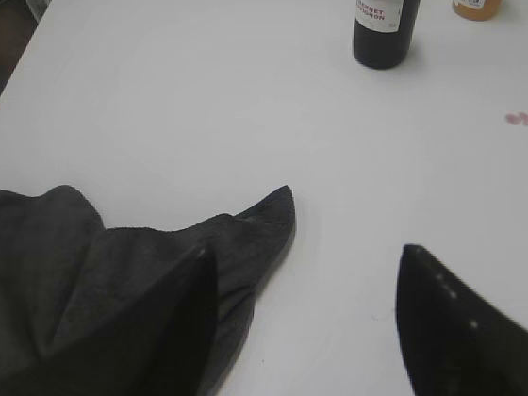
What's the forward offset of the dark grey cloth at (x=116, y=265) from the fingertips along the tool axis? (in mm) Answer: 152
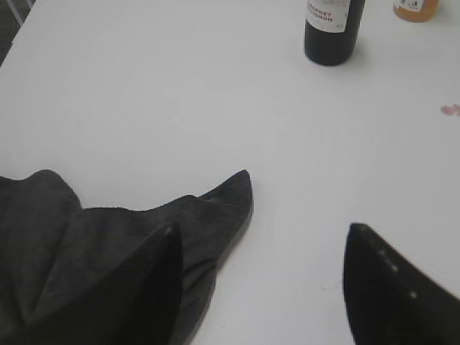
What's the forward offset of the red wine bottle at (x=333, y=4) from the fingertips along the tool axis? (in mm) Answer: 311
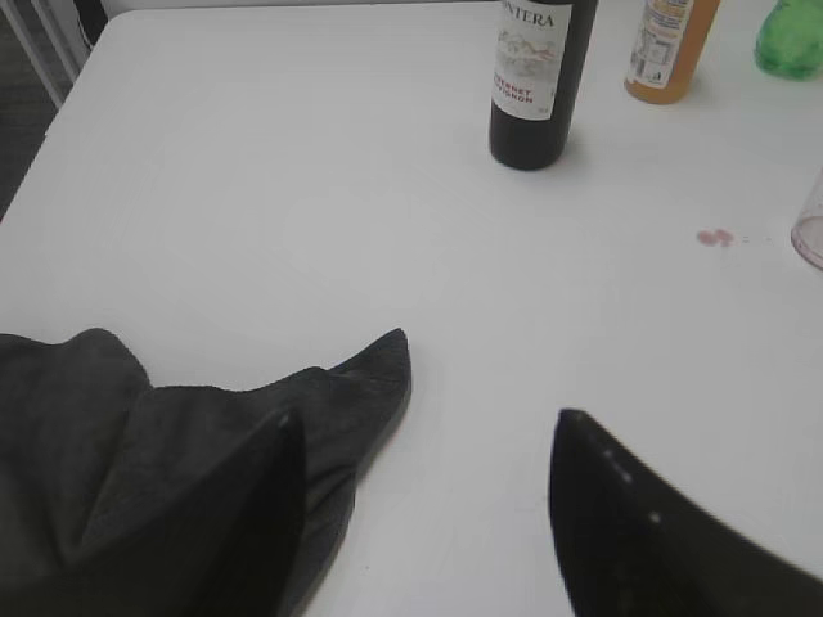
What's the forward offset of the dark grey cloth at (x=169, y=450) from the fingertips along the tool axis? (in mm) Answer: 150
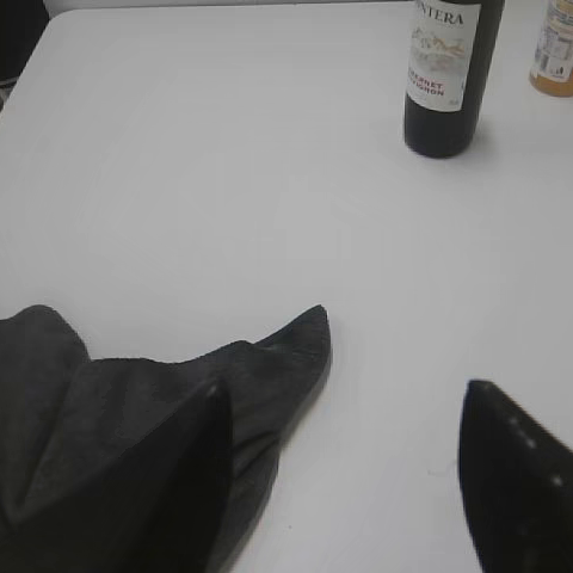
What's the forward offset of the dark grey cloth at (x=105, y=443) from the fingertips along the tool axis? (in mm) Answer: 143
